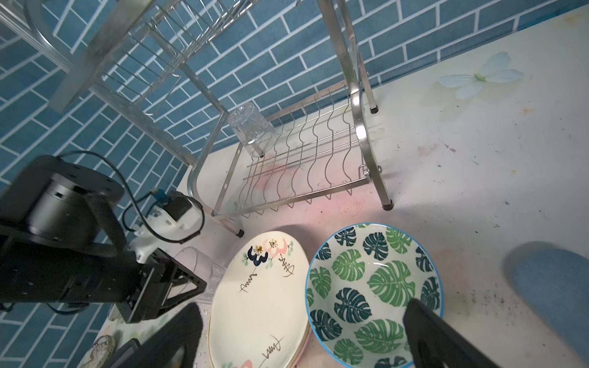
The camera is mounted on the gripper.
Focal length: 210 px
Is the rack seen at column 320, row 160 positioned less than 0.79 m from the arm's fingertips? yes
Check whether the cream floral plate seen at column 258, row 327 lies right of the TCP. no
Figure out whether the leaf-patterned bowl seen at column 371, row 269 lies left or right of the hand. right
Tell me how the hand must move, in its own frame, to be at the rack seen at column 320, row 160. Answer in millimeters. right by 51 mm, down by 60 mm, forward by 381 mm
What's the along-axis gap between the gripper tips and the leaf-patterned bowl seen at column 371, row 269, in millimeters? 116 mm
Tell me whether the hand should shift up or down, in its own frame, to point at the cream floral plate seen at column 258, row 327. down
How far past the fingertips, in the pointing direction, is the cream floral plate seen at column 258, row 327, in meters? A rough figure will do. 0.12 m
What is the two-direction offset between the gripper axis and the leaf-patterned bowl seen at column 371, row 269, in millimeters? right by 86 mm, down by 96 mm
